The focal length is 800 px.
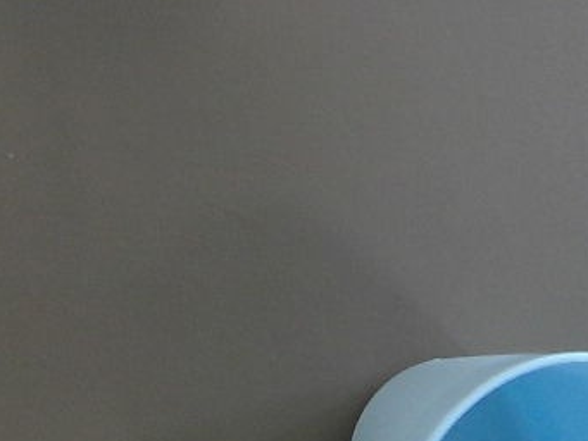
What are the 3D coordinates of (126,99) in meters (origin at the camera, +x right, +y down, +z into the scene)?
(-0.046, -0.034, 0.225)

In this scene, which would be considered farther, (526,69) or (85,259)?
(526,69)

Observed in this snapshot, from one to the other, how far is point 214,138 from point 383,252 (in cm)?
5.8

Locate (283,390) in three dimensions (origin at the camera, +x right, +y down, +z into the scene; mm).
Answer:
(-3, 47, 226)

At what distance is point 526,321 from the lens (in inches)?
9.35

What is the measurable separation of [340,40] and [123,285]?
0.307ft

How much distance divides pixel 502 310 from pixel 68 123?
5.33 inches

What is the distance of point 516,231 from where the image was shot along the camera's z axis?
23.9cm

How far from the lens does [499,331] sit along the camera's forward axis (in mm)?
236

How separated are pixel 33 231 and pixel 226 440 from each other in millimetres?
77

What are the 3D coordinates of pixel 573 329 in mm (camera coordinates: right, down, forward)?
(85, 33, 239)

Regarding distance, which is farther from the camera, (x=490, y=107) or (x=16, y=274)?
(x=490, y=107)

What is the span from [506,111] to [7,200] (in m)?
0.145

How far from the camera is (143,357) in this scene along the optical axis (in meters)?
0.221

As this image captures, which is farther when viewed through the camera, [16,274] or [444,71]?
[444,71]

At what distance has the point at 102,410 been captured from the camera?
21.9 cm

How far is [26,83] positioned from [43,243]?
44 millimetres

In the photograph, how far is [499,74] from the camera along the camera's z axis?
0.242 meters

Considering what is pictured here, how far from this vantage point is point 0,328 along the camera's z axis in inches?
8.53

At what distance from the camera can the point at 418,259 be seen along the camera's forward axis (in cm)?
23.4

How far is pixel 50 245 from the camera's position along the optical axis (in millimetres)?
220
